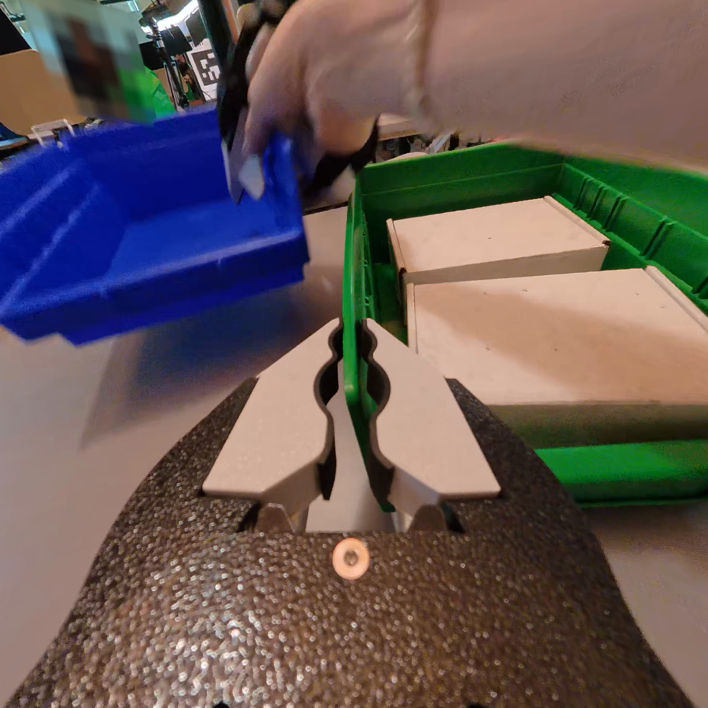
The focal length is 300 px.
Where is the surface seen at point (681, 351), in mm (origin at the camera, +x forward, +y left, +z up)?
(141, -155, 1)

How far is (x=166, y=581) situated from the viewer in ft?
0.156

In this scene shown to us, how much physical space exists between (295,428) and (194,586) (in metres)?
0.037

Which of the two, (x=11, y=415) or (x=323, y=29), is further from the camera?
(x=11, y=415)

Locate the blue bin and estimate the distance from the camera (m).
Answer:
(151, 244), 0.333 m

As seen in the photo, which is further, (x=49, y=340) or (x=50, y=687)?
(x=49, y=340)

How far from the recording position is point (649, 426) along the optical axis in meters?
0.135

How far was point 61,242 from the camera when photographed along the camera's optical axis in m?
0.248

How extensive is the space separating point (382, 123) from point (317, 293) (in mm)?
336

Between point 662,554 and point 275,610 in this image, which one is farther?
point 662,554

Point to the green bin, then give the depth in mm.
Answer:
(459, 179), 298 mm

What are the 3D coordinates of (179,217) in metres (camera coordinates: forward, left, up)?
(0.389, 0.227, 0.178)

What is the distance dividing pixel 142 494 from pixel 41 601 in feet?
0.628

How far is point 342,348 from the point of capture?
125 millimetres

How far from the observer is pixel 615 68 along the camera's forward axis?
0.092m

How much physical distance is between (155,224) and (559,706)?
483mm

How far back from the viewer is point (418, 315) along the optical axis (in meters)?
0.185

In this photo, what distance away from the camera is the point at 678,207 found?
178 millimetres

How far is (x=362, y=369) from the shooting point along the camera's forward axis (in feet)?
0.423

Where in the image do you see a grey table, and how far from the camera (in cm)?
(56, 441), 24.1 cm
